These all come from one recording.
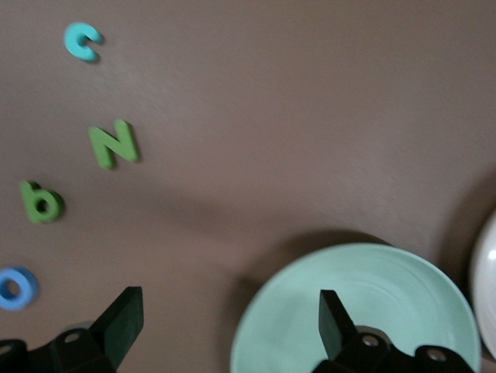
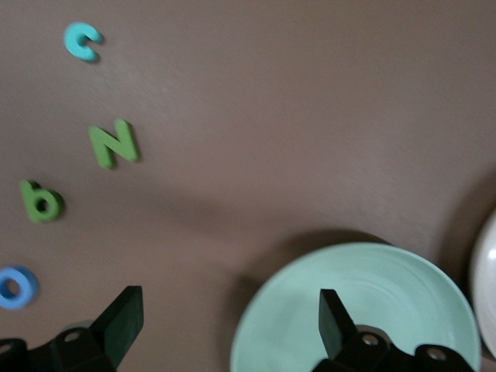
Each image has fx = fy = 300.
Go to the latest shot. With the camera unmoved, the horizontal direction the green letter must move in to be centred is right.
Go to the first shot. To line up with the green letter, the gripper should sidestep left.
